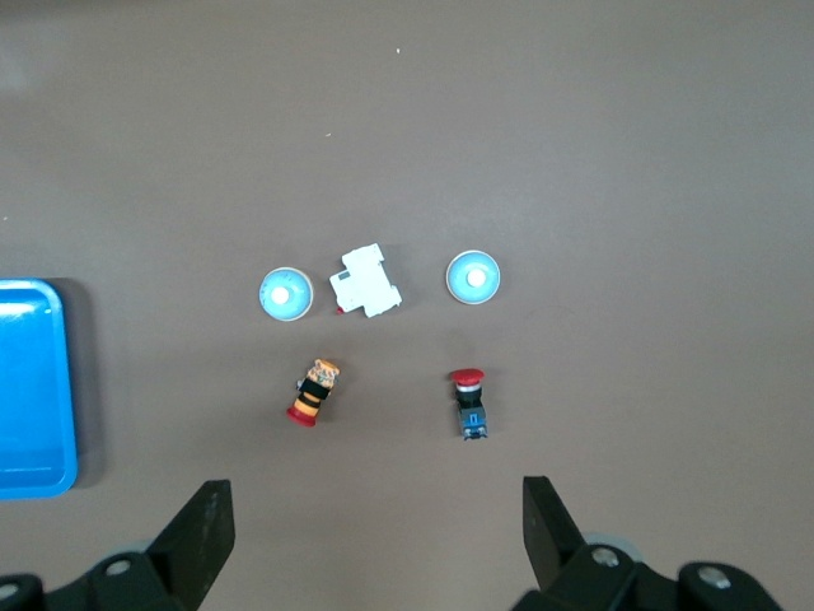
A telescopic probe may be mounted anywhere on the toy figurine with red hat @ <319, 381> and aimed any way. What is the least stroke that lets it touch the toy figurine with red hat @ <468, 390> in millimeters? 132
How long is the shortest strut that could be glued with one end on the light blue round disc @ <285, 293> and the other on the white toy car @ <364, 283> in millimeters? 23
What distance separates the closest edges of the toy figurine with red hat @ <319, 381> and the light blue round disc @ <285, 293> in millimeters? 54
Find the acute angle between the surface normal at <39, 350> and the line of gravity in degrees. 1
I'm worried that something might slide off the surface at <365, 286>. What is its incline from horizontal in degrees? 1
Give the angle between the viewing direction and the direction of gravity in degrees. 5
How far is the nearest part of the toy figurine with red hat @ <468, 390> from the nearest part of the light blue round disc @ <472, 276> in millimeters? 77
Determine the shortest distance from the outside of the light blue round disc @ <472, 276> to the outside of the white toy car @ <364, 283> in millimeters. 60
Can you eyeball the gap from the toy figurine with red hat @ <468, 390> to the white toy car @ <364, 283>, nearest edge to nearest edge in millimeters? 108
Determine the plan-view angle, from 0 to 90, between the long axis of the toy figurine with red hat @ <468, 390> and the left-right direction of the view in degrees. 85
